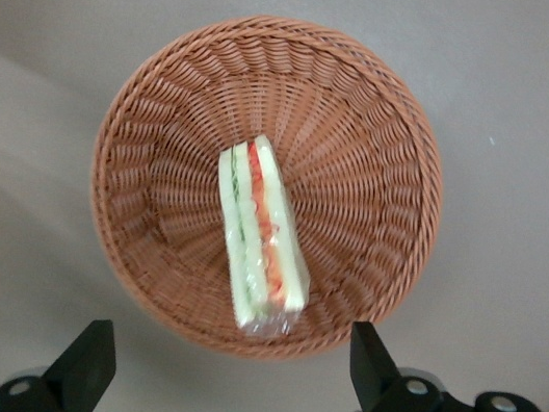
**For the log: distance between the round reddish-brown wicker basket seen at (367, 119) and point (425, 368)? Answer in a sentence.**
That's roughly 268 millimetres.

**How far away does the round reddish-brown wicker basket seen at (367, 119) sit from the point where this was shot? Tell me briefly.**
Roughly 349 millimetres.

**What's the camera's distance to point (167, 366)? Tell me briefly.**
Depth: 439 millimetres.

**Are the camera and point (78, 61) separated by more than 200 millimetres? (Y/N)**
Y

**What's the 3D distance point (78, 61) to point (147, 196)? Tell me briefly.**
Straight line: 137 millimetres.

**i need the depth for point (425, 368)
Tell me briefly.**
426 millimetres, roughly.

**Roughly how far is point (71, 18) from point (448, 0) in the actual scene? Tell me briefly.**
About 327 millimetres, straight-line.

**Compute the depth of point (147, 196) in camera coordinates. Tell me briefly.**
Around 383 millimetres.

